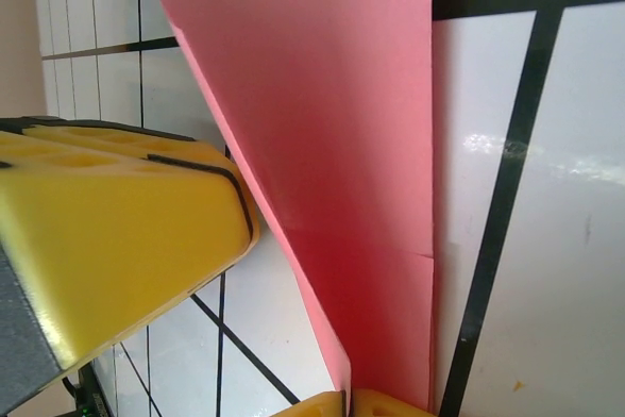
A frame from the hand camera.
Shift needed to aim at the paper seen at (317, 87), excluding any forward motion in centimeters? Move 0.6 centimetres left and 6.6 centimetres up to align with the paper.
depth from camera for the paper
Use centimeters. Roughly 8.0 centimetres from the viewpoint.
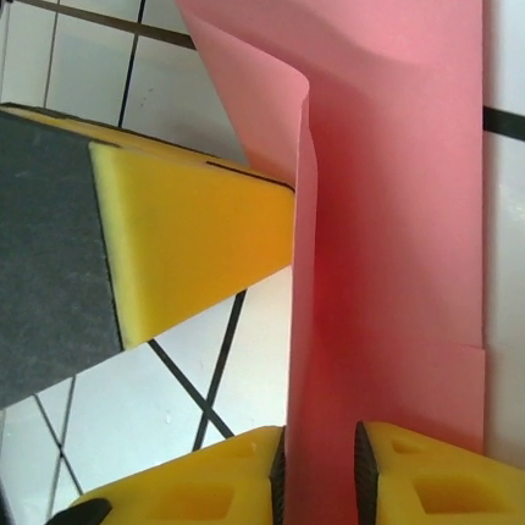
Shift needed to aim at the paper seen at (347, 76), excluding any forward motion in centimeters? Move 0.5 centimetres right and 6.4 centimetres up to align with the paper.
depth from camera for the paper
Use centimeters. Roughly 10.5 centimetres from the viewpoint.
